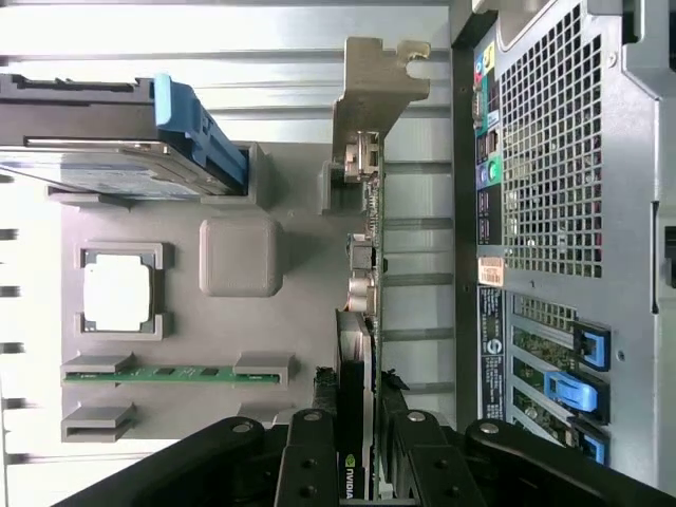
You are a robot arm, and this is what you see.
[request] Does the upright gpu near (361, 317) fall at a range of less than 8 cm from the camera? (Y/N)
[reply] N
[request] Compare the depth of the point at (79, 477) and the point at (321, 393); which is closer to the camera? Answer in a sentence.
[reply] It looks like the point at (321, 393) is nearer.
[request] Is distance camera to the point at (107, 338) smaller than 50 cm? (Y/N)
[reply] Y
